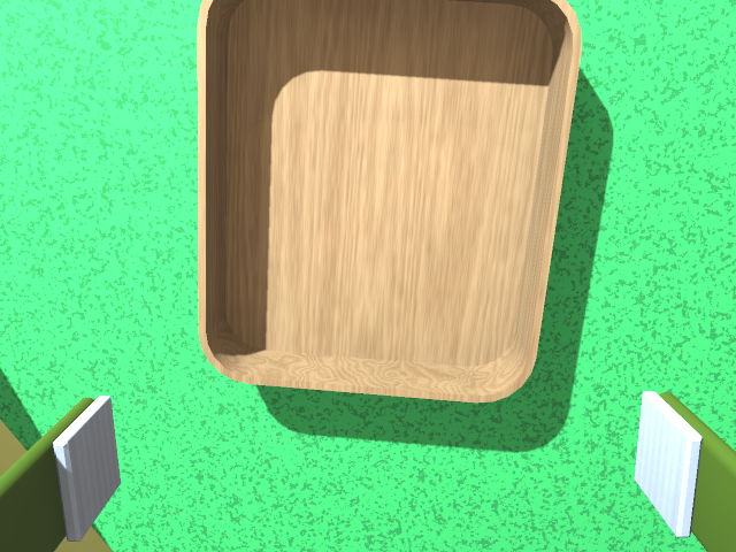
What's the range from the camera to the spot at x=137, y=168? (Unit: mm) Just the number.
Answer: 390
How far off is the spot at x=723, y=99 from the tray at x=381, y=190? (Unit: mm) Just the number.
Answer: 203
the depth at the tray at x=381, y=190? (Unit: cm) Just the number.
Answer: 38.4
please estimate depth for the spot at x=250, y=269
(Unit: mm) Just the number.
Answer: 400
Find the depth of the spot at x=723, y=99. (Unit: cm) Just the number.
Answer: 36.4
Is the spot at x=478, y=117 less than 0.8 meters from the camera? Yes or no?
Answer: yes
